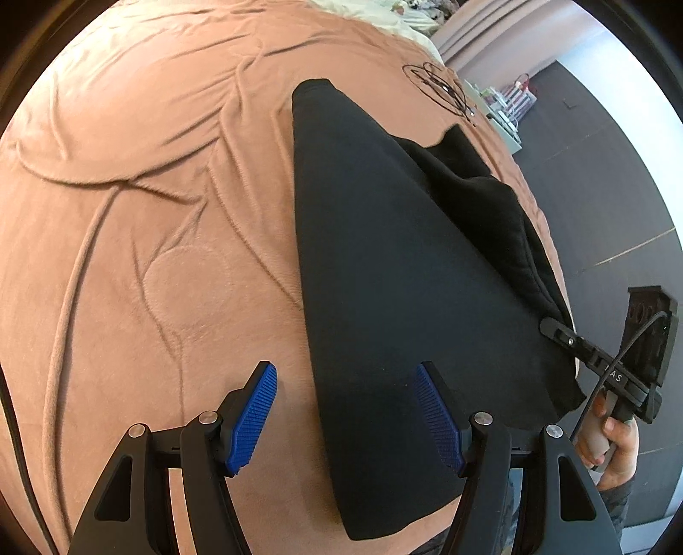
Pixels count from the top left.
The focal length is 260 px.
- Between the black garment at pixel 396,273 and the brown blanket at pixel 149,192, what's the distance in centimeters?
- 17.7 centimetres
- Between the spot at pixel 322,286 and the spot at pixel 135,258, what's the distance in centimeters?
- 11.9 centimetres
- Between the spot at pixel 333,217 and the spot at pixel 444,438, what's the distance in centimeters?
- 12.7 centimetres
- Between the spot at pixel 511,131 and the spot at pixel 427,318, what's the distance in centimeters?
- 171.2 centimetres
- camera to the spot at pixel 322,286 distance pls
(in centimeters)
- 14.0 centimetres
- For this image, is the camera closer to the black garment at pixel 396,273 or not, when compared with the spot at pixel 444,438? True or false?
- false
